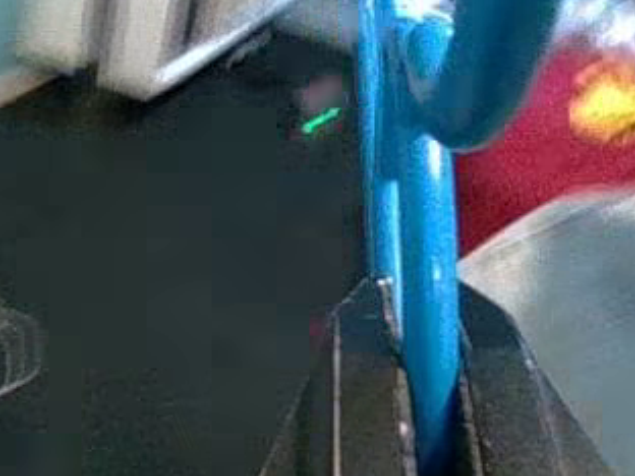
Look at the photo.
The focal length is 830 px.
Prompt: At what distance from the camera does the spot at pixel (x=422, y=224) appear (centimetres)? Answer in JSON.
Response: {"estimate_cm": 8.0}

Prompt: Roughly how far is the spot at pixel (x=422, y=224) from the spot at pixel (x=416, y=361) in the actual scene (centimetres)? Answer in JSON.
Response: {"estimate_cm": 1.3}

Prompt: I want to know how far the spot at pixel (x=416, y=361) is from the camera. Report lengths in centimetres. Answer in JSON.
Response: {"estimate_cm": 7.8}

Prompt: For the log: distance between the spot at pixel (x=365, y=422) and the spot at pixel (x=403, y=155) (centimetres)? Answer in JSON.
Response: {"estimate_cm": 2.6}

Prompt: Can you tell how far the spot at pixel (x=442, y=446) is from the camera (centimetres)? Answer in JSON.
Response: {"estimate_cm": 7.6}

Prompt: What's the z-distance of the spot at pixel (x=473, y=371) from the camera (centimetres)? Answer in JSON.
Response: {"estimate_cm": 7.9}

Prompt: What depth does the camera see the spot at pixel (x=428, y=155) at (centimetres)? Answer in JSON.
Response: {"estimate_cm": 7.9}

